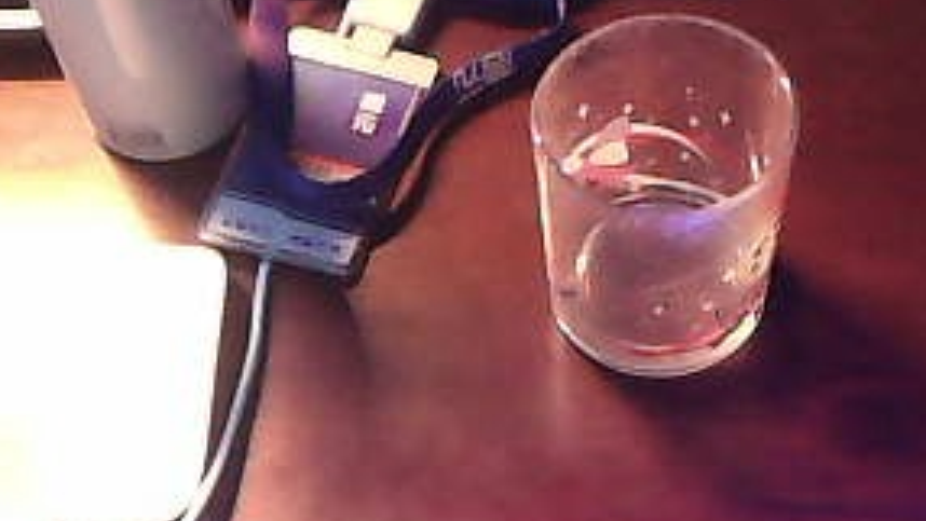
open gripper how much for the cup? Give it in cm. A rough figure will do. Leave out the unit. 7
Along its longest axis, how long is the cup? Give it in cm. A rough figure will do. Leave out the unit. 11
Estimate how far from the lens the cup is. Give it in cm. A rough figure will do. Leave out the unit. 47
